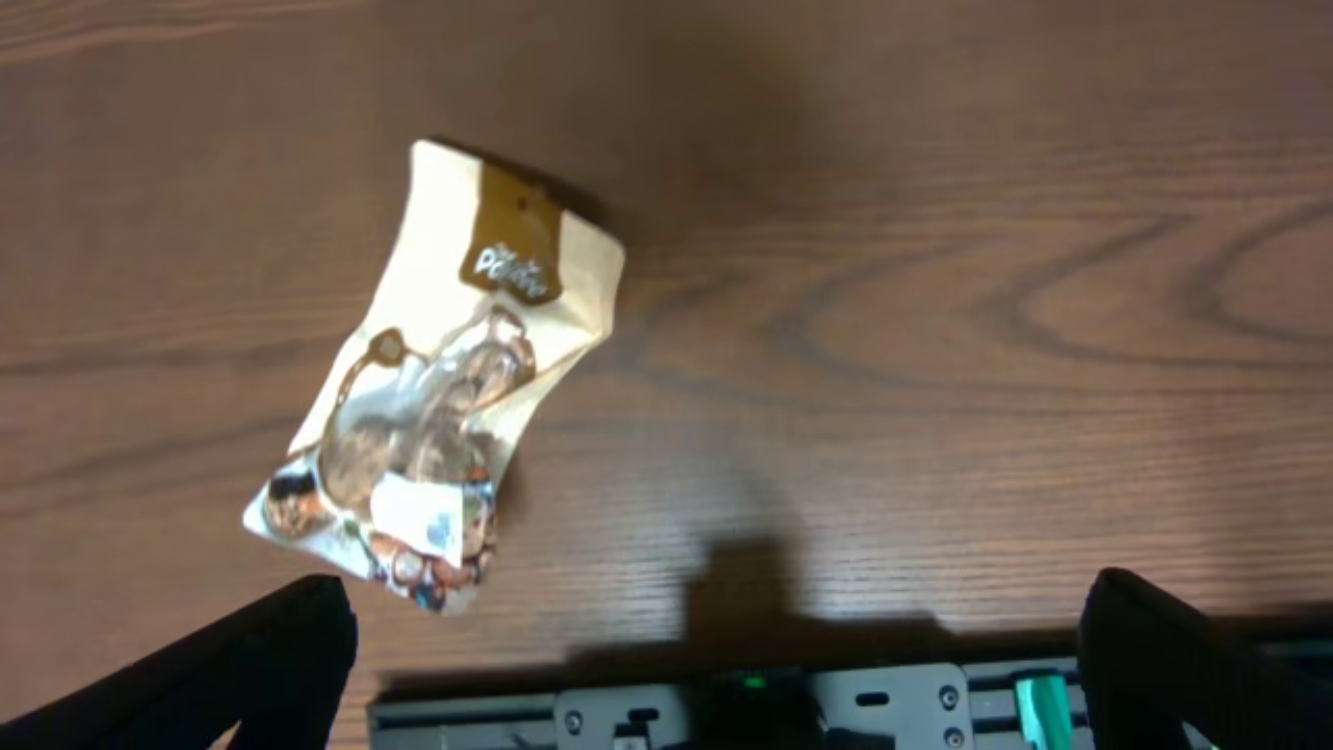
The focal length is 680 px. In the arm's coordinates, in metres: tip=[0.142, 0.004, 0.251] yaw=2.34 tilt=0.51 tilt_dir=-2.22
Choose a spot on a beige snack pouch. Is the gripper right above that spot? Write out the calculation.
Beige snack pouch: at (488, 315)
Going straight down, the gripper lands at: (713, 466)
Gap right in the picture ~ -0.110 m
Gap up in the picture ~ 0.076 m
Picture right, in the arm's axes = (cos(yaw), sin(yaw)) = (cos(2.34), sin(2.34)) = (-0.696, 0.718)
Picture up, in the arm's axes = (-sin(yaw), cos(yaw)) = (-0.718, -0.696)
Move = gap right * picture right + gap up * picture up = -0.110 * (-0.696, 0.718) + 0.076 * (-0.718, -0.696) = (0.022, -0.132) m
Target = tip + move = (0.142, 0.004) + (0.022, -0.132) = (0.164, -0.128) m
Distance to move = sqrt(0.022**2 + (-0.132)**2) = 0.134 m
Lined up (within 0.02 m)? 0.134 >= 0.02, so no
